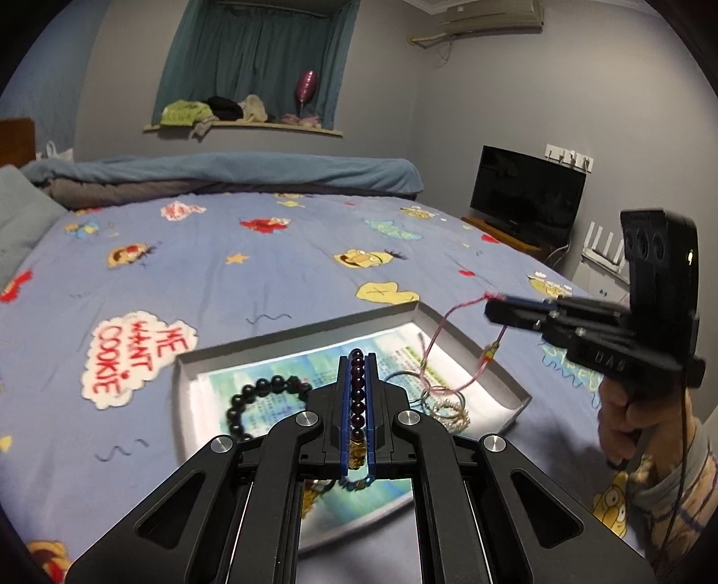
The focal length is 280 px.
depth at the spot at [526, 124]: 51.4 inches
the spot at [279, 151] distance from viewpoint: 75.8 inches
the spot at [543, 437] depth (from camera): 8.4 inches
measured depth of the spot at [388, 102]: 80.4 inches
